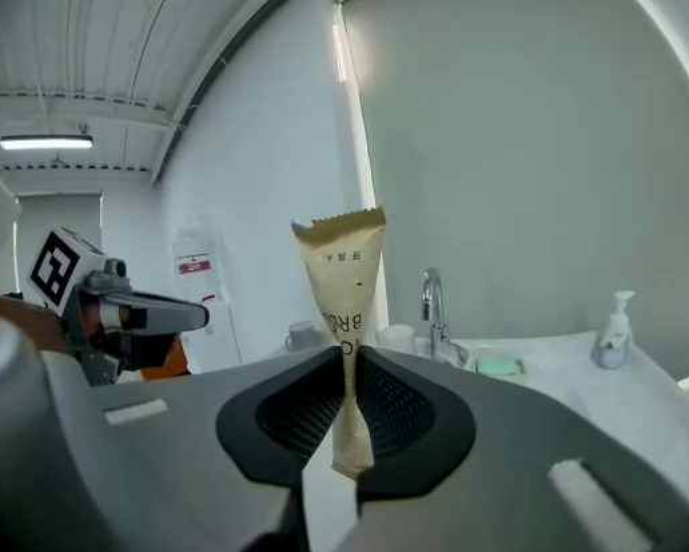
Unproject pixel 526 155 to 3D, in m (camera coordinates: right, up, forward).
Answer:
(0.535, 0.338, 0.396)

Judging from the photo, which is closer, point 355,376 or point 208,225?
point 355,376

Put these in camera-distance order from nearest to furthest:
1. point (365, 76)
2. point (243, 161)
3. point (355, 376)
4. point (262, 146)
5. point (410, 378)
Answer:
1. point (410, 378)
2. point (355, 376)
3. point (365, 76)
4. point (262, 146)
5. point (243, 161)

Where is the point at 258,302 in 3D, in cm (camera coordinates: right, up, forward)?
(-43.2, -14.0, 98.5)

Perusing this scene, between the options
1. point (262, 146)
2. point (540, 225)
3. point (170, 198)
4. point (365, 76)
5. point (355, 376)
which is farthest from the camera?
point (170, 198)

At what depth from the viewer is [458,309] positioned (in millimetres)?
599

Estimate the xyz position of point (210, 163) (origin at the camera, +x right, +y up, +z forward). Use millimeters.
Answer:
(-991, 784, 1187)

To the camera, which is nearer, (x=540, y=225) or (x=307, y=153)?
(x=540, y=225)

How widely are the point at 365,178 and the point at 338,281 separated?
69.3cm

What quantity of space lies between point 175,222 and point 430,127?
2666mm

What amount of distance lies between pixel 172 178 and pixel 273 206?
2.392 m

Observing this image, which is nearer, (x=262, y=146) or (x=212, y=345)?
(x=262, y=146)

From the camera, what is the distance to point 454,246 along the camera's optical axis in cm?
57.4

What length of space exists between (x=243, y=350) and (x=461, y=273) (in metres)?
1.286

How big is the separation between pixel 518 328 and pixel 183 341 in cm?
169.8

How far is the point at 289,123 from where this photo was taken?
0.691m

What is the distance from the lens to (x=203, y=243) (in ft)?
3.706

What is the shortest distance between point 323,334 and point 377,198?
51.9cm

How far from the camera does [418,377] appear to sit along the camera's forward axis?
0.077m

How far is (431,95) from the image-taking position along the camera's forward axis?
50.0cm

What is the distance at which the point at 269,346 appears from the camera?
99.5cm

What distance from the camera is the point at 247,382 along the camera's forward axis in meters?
0.070

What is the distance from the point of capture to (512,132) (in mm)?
401
